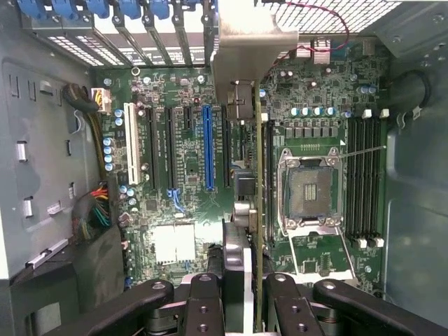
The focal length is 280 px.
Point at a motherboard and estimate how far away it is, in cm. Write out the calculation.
Position in the image: (173, 147)
Edge pixels: (105, 159), (383, 168)
Size in the image = √((383 - 105)² + (168 - 159)²) = 278 px
Real size ≈ 31.5 cm
Depth = focal length × real size / size in the image = 280 × 31.5 / 278 = 31.7 cm
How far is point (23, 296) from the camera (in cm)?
17.0
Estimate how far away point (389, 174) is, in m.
0.32
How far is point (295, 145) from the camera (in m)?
0.31
